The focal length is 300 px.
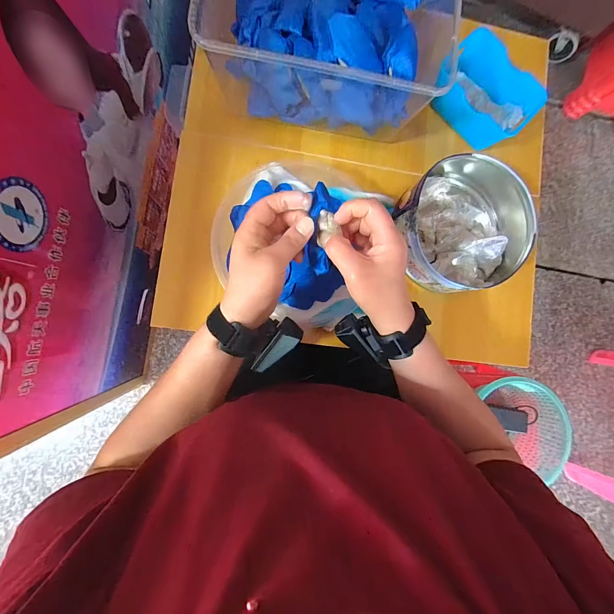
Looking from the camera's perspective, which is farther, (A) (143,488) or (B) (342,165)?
(B) (342,165)

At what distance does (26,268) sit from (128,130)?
34.2 centimetres

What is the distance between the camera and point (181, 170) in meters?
0.435

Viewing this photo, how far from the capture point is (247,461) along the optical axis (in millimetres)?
221

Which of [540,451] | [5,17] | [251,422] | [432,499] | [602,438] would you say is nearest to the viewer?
[432,499]

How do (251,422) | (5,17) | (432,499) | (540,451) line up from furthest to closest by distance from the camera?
(540,451)
(5,17)
(251,422)
(432,499)

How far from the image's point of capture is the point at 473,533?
190mm

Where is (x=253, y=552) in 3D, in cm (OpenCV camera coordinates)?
(-3.0, 13.9, 16.9)

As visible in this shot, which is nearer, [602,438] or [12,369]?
[12,369]

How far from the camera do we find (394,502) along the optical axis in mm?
201

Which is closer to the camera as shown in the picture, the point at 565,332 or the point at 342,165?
the point at 342,165

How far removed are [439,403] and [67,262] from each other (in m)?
0.571

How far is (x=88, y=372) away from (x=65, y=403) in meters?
0.065

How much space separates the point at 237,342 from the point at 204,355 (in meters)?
0.036

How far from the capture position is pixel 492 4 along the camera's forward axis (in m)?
1.089

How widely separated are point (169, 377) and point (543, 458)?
79.3cm

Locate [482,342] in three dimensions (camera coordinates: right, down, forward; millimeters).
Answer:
(289, 58, 493)

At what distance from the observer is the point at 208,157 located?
1.460 ft

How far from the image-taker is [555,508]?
0.242 meters

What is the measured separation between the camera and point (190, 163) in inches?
17.24

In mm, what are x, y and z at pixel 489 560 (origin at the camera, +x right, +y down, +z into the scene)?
(108, 150, 177)

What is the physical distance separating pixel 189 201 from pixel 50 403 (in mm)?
396

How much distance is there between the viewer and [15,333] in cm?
40.1
